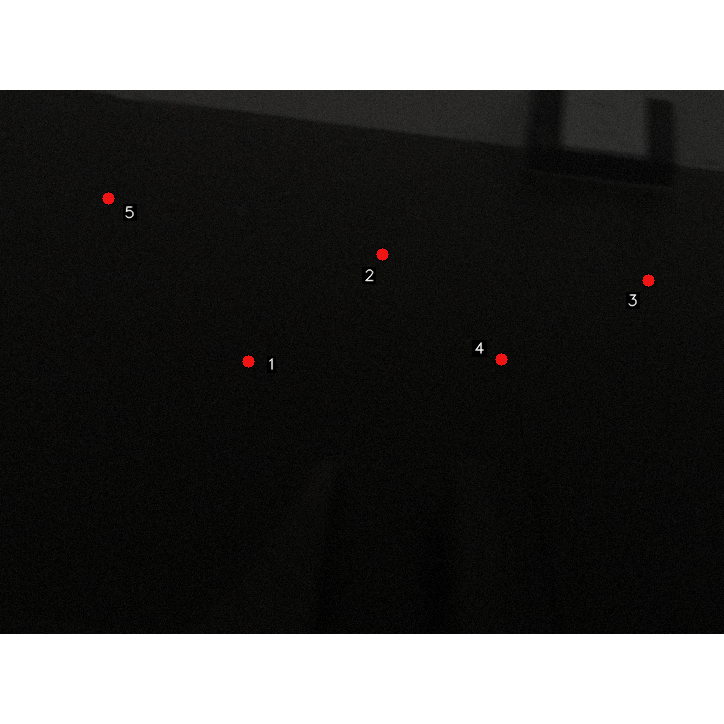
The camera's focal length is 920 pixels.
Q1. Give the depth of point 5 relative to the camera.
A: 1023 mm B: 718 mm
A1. B

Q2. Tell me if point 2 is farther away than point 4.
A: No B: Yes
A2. B

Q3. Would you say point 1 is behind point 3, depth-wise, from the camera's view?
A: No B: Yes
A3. A

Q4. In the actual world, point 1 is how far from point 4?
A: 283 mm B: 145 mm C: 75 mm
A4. B

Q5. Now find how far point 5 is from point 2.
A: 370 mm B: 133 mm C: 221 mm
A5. C

